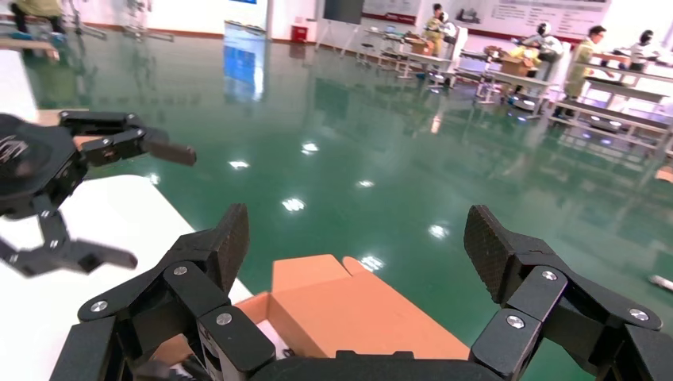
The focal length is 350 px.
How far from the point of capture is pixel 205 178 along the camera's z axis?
6.149 ft

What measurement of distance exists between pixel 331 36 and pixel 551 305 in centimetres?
641.4

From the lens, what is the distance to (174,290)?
91mm

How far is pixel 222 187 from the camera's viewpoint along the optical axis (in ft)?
5.98

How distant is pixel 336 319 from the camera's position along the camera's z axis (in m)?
0.45

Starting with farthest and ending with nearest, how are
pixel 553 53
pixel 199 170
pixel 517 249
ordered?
pixel 553 53
pixel 199 170
pixel 517 249

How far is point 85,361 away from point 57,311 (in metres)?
0.48

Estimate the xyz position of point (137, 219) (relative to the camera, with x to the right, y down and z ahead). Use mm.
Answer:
(-367, 46, 628)

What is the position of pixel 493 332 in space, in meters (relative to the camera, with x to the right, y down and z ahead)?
(0.034, 0.031, 0.077)

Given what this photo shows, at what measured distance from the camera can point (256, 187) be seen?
6.199 ft

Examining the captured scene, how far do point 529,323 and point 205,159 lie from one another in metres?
2.17

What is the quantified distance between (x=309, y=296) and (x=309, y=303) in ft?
0.04

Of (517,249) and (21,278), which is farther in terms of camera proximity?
(21,278)

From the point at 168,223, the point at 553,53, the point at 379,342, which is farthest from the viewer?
the point at 553,53

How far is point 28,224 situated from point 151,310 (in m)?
0.64

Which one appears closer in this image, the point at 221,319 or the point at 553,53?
the point at 221,319

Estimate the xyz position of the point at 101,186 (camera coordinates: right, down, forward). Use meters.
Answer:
(-0.481, -0.017, 0.695)

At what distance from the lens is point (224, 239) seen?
11.7 cm

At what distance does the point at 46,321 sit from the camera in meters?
0.41

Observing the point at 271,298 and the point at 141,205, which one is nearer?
the point at 271,298

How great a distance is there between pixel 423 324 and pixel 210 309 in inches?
18.04

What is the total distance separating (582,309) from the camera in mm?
92

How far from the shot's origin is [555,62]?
4192 mm
